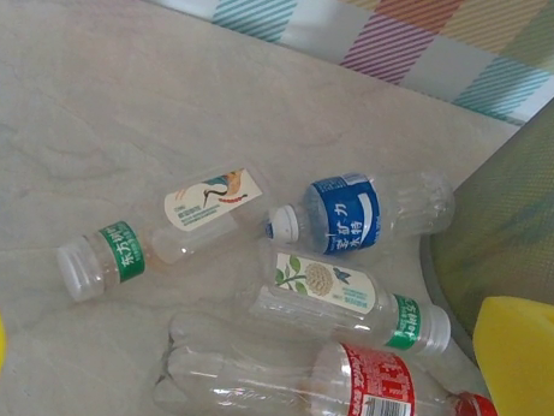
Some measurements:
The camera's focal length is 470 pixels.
Swiping the blue-labelled bottle at 356,212 away from the gripper: right or left, from the camera's view? right
Which way does the red-labelled bottle at 374,390 travel if it's shoved outward, away from the photo's middle, left or right? right
If this photo were flipped top to bottom, which half would the red-labelled bottle at 374,390 appear in, right or left? right
